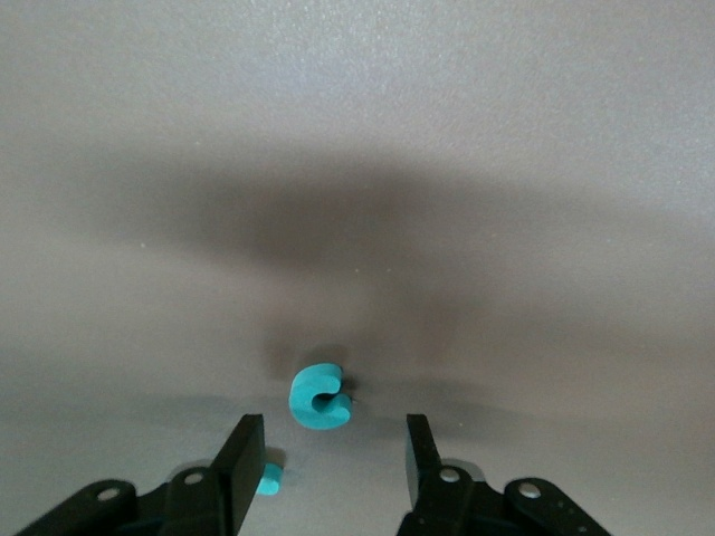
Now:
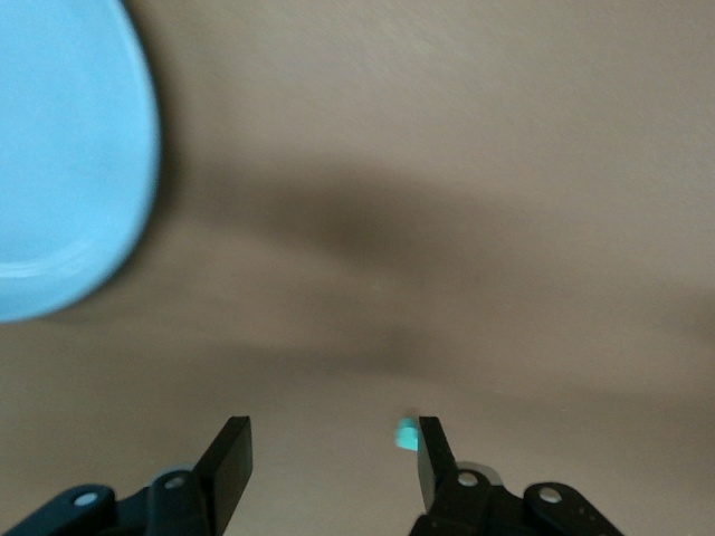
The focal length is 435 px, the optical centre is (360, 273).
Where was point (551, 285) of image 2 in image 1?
[416, 235]
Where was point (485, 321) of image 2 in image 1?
[321, 295]
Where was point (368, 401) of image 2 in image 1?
[163, 422]
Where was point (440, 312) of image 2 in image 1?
[248, 282]
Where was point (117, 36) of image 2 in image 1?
out of view
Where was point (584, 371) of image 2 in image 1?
[482, 368]
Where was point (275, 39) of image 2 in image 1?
out of view
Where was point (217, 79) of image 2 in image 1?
out of view
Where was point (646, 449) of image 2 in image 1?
[579, 475]
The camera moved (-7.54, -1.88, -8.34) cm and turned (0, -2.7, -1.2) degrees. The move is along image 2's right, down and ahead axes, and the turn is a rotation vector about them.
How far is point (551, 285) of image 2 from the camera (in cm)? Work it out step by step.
Same point in image 1: (416, 235)
Lens distortion: small
With the camera's turn undone = (416, 235) rotated by (0, 2.7, 1.2) degrees = (438, 236)
Parallax in x = 438 − 551 = -113 px
Pixels from centre = 438 − 360 = 78 px
Depth = (focal length × move right − pixels from centre × move ahead) / parallax = (435 × (-7.54) − 78 × (-8.34)) / (-113) = (-3279.9 − (-650.52)) / (-113) = -2629.38 / (-113) = 23.3 cm
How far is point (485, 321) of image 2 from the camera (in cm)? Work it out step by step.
Same point in image 1: (321, 295)
Lens distortion: small
With the camera's turn undone = (321, 295) rotated by (0, 2.7, 1.2) degrees = (341, 294)
Parallax in x = 341 − 485 = -144 px
Pixels from centre = 341 − 360 = -19 px
Depth = (focal length × move right − pixels from centre × move ahead) / parallax = (435 × (-7.54) − (-19) × (-8.34)) / (-144) = (-3279.9 − 158.46) / (-144) = -3438.36 / (-144) = 23.9 cm
